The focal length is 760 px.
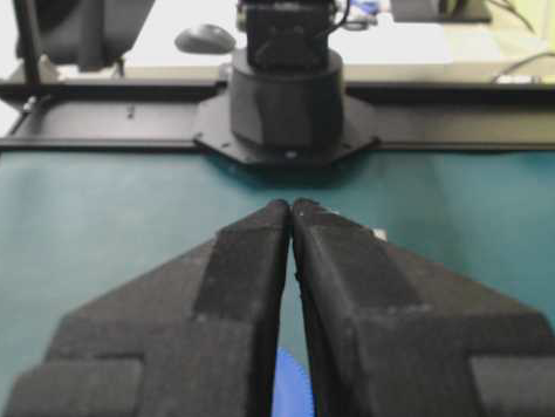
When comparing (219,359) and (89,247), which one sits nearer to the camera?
(219,359)

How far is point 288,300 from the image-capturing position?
574 mm

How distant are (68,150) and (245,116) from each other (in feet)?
0.627

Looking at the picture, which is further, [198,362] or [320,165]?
[320,165]

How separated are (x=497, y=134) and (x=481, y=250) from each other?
22.6cm

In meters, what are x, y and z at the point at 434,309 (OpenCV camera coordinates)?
(0.020, 0.013, 0.096)

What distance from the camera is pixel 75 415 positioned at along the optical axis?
77 millimetres

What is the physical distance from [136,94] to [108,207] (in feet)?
0.796

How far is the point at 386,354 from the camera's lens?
0.087 metres

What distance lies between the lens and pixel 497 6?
4.327 feet

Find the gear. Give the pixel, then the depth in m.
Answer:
(292, 412), 0.431 m

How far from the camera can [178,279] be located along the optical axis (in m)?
0.108

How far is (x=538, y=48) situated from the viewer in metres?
1.162

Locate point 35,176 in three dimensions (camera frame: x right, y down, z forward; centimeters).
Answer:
(-23.4, -3.1, 73.9)

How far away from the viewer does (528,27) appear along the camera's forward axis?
49.61 inches

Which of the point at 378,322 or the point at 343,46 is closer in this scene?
the point at 378,322

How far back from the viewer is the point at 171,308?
0.098 m

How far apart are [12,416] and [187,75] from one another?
96.6 centimetres
